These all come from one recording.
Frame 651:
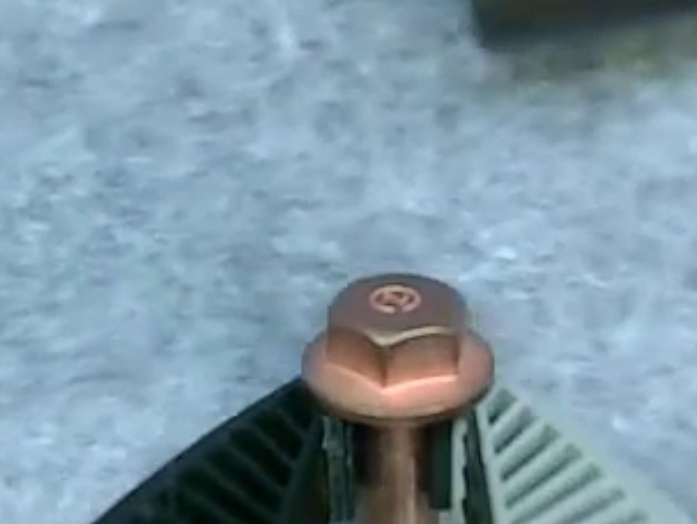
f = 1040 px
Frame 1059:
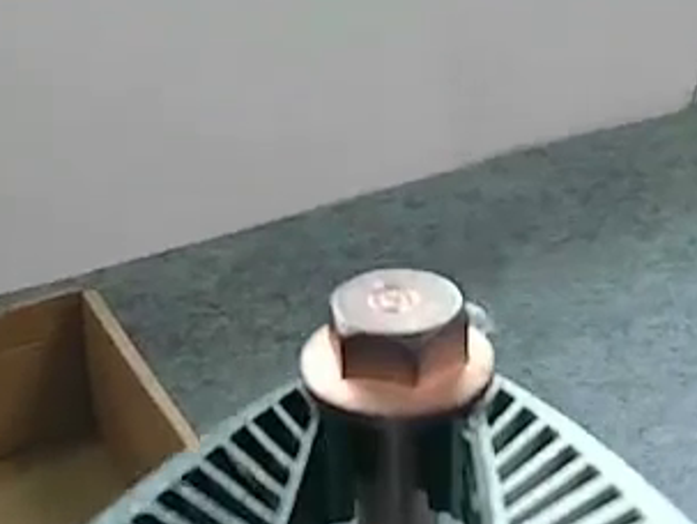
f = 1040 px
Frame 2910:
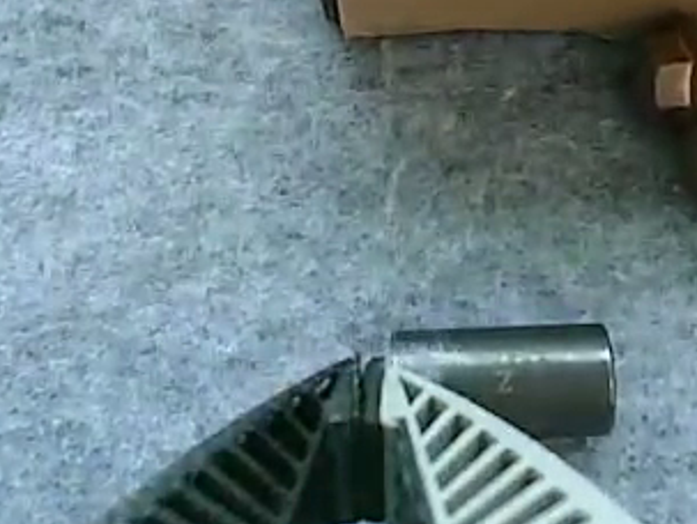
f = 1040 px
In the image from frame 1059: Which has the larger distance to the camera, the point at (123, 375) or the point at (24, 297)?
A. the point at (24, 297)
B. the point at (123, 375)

A.

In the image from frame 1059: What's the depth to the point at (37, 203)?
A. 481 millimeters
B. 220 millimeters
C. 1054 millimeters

A.

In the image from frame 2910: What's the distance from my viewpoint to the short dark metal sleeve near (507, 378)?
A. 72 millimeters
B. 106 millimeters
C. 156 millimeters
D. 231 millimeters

C.

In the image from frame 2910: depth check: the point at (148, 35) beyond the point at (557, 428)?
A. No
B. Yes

B.

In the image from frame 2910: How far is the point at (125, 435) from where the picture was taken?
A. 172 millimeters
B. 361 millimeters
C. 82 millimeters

A.

